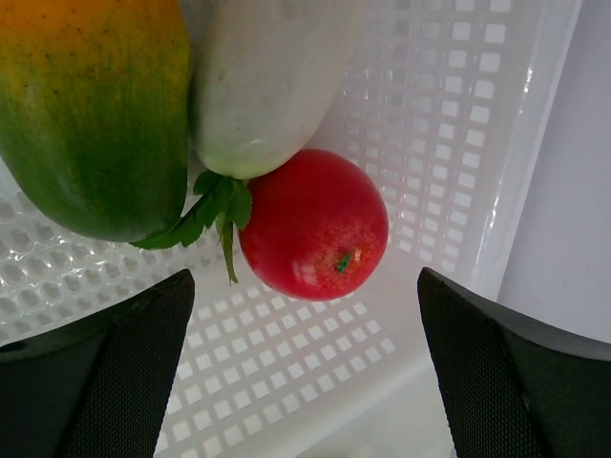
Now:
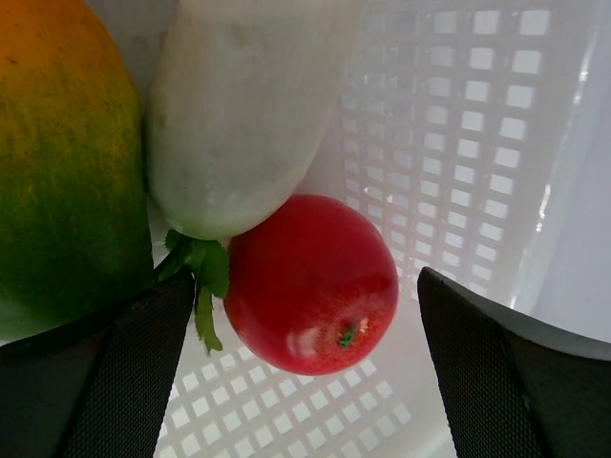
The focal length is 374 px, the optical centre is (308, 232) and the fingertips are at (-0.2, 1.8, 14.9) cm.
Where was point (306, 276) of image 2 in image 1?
[312, 206]
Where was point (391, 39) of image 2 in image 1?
[390, 40]
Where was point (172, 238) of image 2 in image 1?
[203, 181]
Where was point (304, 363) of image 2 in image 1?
[305, 283]
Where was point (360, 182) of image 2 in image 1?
[360, 160]
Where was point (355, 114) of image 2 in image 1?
[358, 101]
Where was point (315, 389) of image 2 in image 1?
[313, 324]
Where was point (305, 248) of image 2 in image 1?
[312, 187]
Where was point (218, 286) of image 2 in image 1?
[241, 216]
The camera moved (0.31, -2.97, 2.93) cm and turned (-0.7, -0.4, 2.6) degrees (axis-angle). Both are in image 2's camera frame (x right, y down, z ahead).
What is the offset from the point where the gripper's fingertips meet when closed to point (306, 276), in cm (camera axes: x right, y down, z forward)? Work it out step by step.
Same point in image 1: (312, 206)
Lens distortion: small
Without the rotation = (312, 206) rotated by (0.7, 0.4, -2.6) degrees = (313, 201)
Parallax in y = 201 − 276 = -75 px
Pixels from centre = 201 − 232 = -31 px
Depth = (focal length × move down − pixels from centre × move ahead) / parallax = (374 × (-2.97) − (-31) × 2.93) / (-75) = (-1110.78 − (-90.83)) / (-75) = -1019.95 / (-75) = 13.6 cm
Right of the camera = (x − centre x) × depth / focal length = (306 − 308) × 13.6 / 374 = -0.1 cm
Down from the camera = (y − centre y) × depth / focal length = (276 − 232) × 13.6 / 374 = 1.6 cm
Offset = (right, down, depth) − fingertips = (-0.1, 1.6, 13.6) − (-0.2, 1.8, 14.9) = (0.1, -0.2, -1.3) cm
Between the fingers? maybe
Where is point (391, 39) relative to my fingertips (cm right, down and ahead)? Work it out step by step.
Same point in image 1: (390, 40)
Lens distortion: small
Without the rotation = (390, 40) rotated by (0.7, 0.4, -2.6) degrees = (384, 30)
Parallax in y = 30 − 39 = -9 px, too small to triangulate
Depth ≈ 14.1 cm
Right of the camera = (x − centre x) × depth / focal length = (391 − 308) × 14.1 / 374 = 3.1 cm
Down from the camera = (y − centre y) × depth / focal length = (39 − 232) × 14.1 / 374 = -7.3 cm
Offset = (right, down, depth) − fingertips = (3.1, -7.3, 14.1) − (-0.2, 1.8, 14.9) = (3.3, -9.1, -0.8) cm
Between the fingers? no
